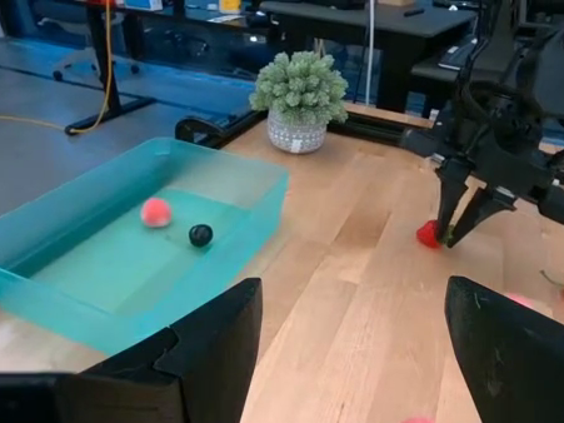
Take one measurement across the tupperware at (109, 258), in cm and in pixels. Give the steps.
Real size ≈ 28.8 cm
Edges: (9, 309), (284, 169)
Size in the image = √((284 - 9)² + (309 - 169)²) = 309 px
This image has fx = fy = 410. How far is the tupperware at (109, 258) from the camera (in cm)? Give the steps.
Depth = focal length × real size / size in the image = 410 × 28.8 / 309 = 38.2 cm
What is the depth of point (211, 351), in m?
0.07
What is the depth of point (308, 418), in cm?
29.0
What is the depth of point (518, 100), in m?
0.37
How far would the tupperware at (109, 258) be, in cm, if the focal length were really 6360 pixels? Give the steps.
Depth = focal length × real size / size in the image = 6360 × 28.8 / 309 = 592.8 cm
